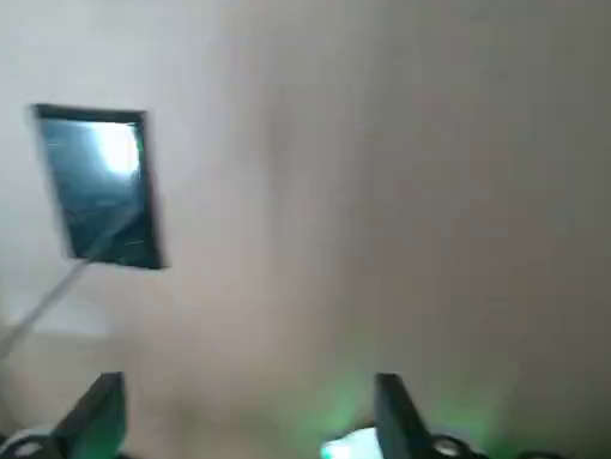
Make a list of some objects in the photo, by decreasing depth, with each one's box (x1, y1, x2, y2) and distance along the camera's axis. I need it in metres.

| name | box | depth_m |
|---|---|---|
| black framed picture | [32, 104, 164, 270] | 0.522 |
| glowing white light | [92, 122, 139, 175] | 0.507 |

